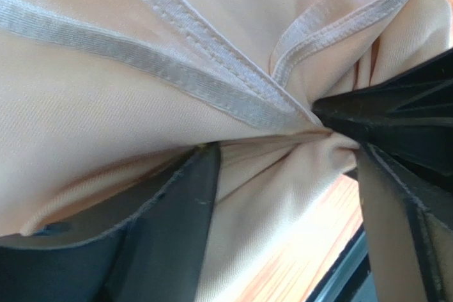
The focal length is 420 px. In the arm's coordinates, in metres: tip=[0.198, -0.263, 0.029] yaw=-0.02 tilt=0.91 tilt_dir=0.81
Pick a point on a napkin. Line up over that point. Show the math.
Napkin: pixel (46, 86)
Going straight down, the gripper lands at: (264, 143)
Error right in the picture ≈ -0.069 m
Error up in the picture ≈ 0.030 m
Picture right, in the arm's axes = (cos(yaw), sin(yaw)) = (cos(-0.02), sin(-0.02)) = (1.000, -0.020)
Picture up, in the arm's axes = (-sin(yaw), cos(yaw)) = (0.020, 1.000)
Move = error right × picture right + error up × picture up = -0.069 × (1.000, -0.020) + 0.030 × (0.020, 1.000) = (-0.068, 0.031) m
New position = tip + move = (0.198, -0.263) + (-0.068, 0.031) = (0.130, -0.232) m
Length of the move = √((-0.068)² + 0.031²) = 0.075 m
Lined up to begin with (within 0.02 m)? 0.075 ≥ 0.02, so no
